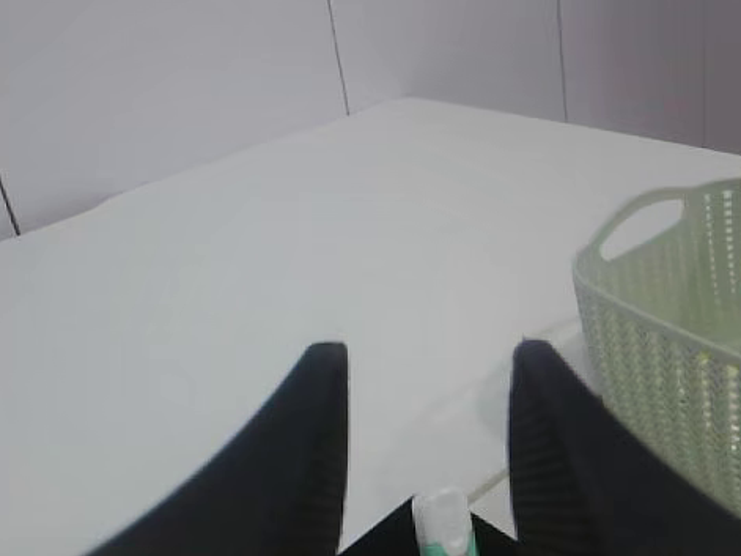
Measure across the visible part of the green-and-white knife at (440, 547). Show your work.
True size ≈ 1.5 cm
Edges: (420, 551), (474, 541)
Apparent size = √((474 − 420)² + (551 − 541)²) = 55 px
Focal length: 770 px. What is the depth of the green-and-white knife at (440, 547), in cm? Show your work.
Distance = focal length × true size ÷ apparent size = 770 × 1.5 ÷ 55 = 21.0 cm
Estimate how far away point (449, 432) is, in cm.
40.0
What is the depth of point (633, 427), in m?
0.351
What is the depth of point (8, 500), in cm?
40.1
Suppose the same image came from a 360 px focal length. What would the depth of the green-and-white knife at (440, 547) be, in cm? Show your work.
Distance = focal length × true size ÷ apparent size = 360 × 1.5 ÷ 55 = 9.8 cm
